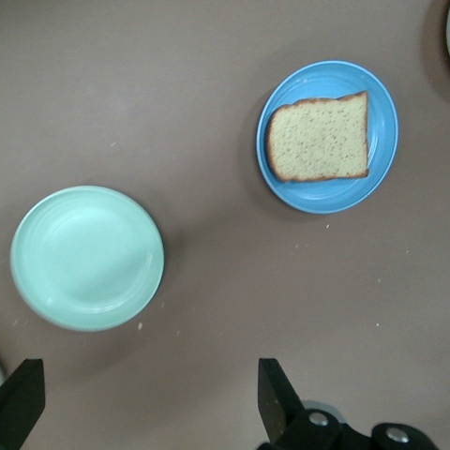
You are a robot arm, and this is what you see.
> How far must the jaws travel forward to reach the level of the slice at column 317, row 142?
roughly 32.6 centimeters
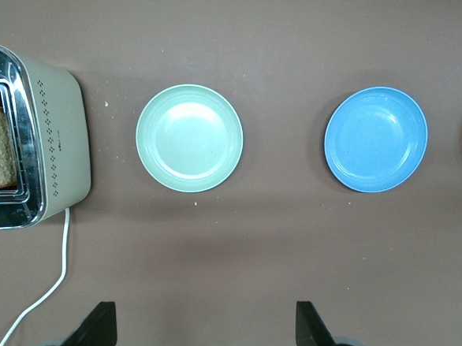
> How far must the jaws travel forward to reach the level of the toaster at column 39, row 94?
roughly 27.1 centimeters
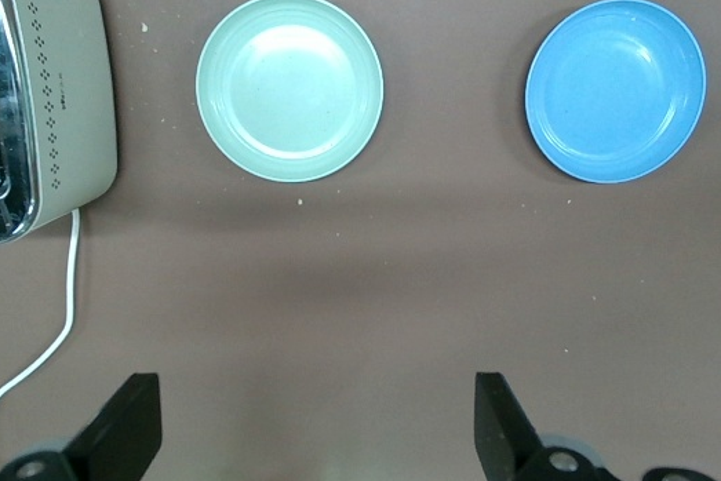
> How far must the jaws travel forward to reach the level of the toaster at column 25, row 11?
roughly 27.0 centimeters
